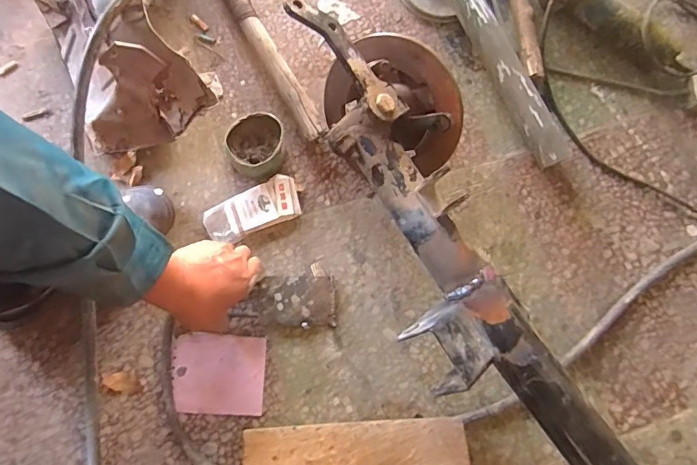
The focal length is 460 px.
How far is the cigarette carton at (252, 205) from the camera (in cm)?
66.6
